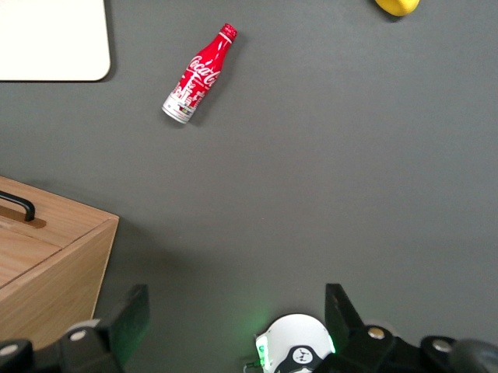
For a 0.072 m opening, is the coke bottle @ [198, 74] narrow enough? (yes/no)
yes
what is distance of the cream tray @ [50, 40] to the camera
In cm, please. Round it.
54 cm
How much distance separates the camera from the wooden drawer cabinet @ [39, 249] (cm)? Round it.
44 cm
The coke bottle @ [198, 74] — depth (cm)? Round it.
51 cm
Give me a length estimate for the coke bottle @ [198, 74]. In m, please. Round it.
0.19 m
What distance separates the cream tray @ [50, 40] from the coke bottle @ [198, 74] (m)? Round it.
0.29 m
